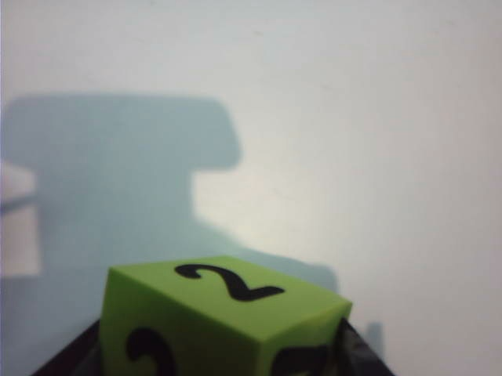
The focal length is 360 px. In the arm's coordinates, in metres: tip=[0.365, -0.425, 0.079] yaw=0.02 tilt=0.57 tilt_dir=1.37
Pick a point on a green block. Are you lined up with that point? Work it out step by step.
Green block: at (223, 315)
Where the gripper would land: (222, 331)
Gap right in the image ≈ -0.002 m
Gap up in the image ≈ 0.012 m
Image right, in the arm's axes = (cos(yaw), sin(yaw)) = (cos(0.02), sin(0.02)) = (1.000, 0.020)
Image up, in the arm's axes = (-sin(yaw), cos(yaw)) = (-0.020, 1.000)
Move = gap right × image right + gap up × image up = -0.002 × (1.000, 0.020) + 0.012 × (-0.020, 1.000) = (-0.002, 0.012) m
Target = tip + move = (0.365, -0.425) + (-0.002, 0.012) = (0.363, -0.413) m
Distance to move = √((-0.002)² + 0.012²) = 0.012 m
Lined up (within 0.02 m)? 0.012 < 0.02, so yes
